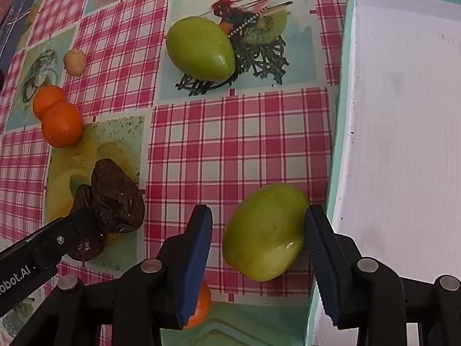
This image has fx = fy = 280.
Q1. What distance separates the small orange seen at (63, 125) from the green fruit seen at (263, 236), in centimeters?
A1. 17.9 centimeters.

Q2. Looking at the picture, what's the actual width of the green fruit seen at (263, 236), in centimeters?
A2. 3.4 centimeters.

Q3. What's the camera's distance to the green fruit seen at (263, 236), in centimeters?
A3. 11.5 centimeters.

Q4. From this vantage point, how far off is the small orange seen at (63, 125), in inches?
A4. 7.3 inches.

